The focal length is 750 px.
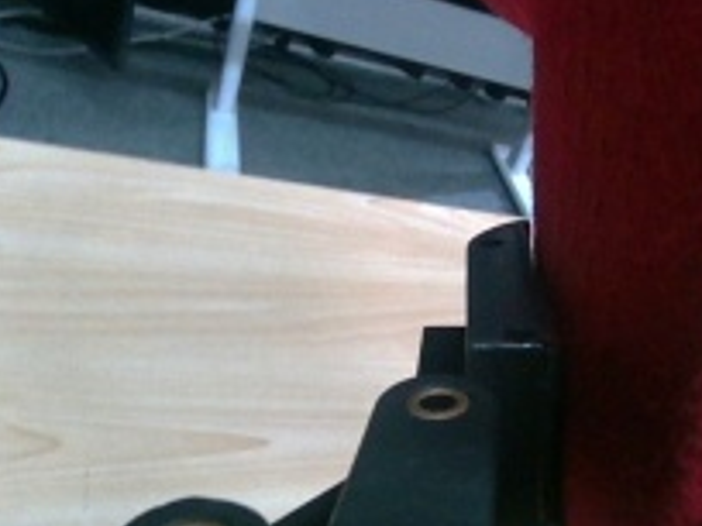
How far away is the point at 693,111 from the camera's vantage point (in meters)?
0.053

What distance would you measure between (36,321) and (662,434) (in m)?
0.298

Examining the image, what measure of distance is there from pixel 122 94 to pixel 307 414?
144.4cm

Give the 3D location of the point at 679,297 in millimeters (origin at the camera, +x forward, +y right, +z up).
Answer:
(58, 27, -3)

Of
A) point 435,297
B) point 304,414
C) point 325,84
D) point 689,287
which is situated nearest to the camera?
point 689,287

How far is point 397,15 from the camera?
157.5cm

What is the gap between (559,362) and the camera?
0.077 m

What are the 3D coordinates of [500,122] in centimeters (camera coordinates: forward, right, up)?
(212.2, 43.4, 40.8)

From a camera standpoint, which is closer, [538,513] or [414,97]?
[538,513]

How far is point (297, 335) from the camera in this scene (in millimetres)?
353

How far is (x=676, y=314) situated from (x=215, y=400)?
0.268 meters

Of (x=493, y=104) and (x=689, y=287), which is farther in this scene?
(x=493, y=104)

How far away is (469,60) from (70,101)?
0.817m

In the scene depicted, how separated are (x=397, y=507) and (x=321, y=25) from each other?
1.615 meters

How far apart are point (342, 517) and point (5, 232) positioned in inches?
13.08

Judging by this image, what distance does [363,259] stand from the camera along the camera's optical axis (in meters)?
0.413

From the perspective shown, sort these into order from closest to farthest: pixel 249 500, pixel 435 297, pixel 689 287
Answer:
pixel 689 287, pixel 249 500, pixel 435 297

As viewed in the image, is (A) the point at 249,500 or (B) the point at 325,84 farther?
(B) the point at 325,84

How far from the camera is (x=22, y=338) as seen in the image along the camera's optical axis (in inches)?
12.28

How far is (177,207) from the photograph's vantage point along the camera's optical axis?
0.404 meters

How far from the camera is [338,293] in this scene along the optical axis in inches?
15.12

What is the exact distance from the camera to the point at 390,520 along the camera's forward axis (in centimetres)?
5.9

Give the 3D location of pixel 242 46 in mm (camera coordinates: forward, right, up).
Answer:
(1552, -209, 434)
